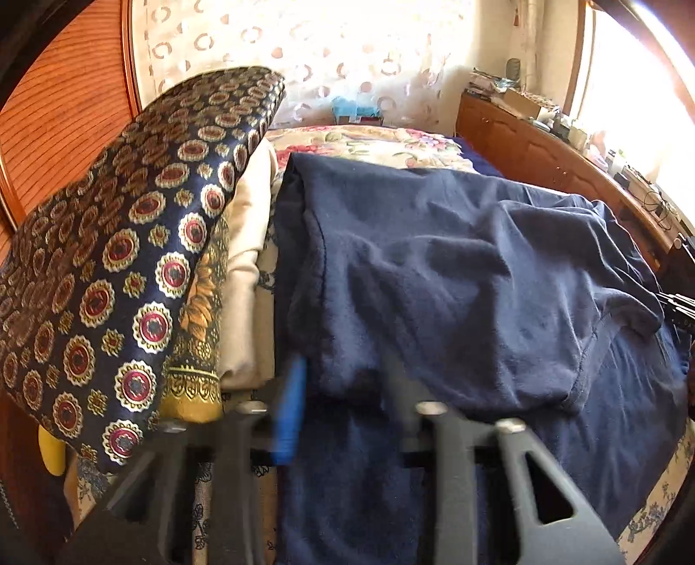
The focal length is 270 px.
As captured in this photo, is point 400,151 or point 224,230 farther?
point 400,151

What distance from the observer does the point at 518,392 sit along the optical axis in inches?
4.28

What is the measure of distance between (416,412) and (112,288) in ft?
0.338

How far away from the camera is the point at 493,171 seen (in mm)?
973

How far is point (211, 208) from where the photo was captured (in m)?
0.099

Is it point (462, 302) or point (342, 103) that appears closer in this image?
point (462, 302)

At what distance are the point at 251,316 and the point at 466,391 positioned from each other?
114 millimetres

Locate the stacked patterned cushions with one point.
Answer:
[108,270]

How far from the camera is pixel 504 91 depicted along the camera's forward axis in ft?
3.840

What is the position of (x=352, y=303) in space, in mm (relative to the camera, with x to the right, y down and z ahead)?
(6, 6, 138)

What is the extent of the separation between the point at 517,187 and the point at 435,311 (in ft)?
0.804

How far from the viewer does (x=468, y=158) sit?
1021 millimetres

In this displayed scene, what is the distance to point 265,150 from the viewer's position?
0.210m

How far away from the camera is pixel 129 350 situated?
0.197 feet

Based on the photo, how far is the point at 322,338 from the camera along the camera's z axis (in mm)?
120

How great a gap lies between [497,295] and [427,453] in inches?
4.62

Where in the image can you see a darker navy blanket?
(608, 456)

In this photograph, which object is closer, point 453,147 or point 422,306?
point 422,306

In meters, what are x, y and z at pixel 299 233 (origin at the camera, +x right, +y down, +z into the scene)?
(-0.027, -0.039, 0.174)
